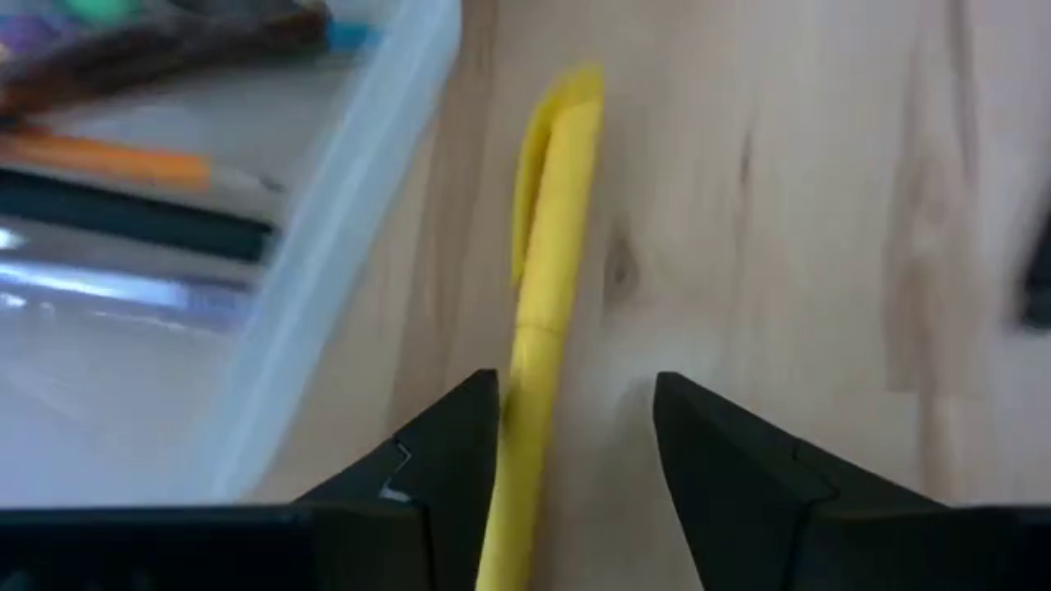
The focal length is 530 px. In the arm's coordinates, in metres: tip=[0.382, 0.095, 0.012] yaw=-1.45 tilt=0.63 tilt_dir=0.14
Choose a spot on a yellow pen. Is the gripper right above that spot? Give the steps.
Yellow pen: at (547, 281)
Spot straight below the gripper: (577, 398)
Error right in the image ≈ -0.006 m
Error up in the image ≈ 0.023 m
Image right, in the arm's axes = (cos(yaw), sin(yaw)) = (cos(-1.45), sin(-1.45)) = (0.121, -0.993)
Image up, in the arm's axes = (-sin(yaw), cos(yaw)) = (0.993, 0.121)
Move = error right × image right + error up × image up = -0.006 × (0.121, -0.993) + 0.023 × (0.993, 0.121) = (0.022, 0.009) m
Target = tip + move = (0.382, 0.095) + (0.022, 0.009) = (0.404, 0.104) m
Distance to move = √(0.022² + 0.009²) = 0.024 m
Lined up (within 0.02 m)? 0.024 ≥ 0.02, so no
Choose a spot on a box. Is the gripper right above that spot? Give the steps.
Box: at (337, 214)
Spot straight below the gripper: (577, 398)
Error right in the image ≈ -0.052 m
Error up in the image ≈ 0.040 m
Image right, in the arm's axes = (cos(yaw), sin(yaw)) = (cos(-1.45), sin(-1.45)) = (0.121, -0.993)
Image up, in the arm's axes = (-sin(yaw), cos(yaw)) = (0.993, 0.121)
Move = error right × image right + error up × image up = -0.052 × (0.121, -0.993) + 0.040 × (0.993, 0.121) = (0.033, 0.056) m
Target = tip + move = (0.382, 0.095) + (0.033, 0.056) = (0.415, 0.151) m
Distance to move = √(0.033² + 0.056²) = 0.065 m
Lined up (within 0.02 m)? 0.065 ≥ 0.02, so no
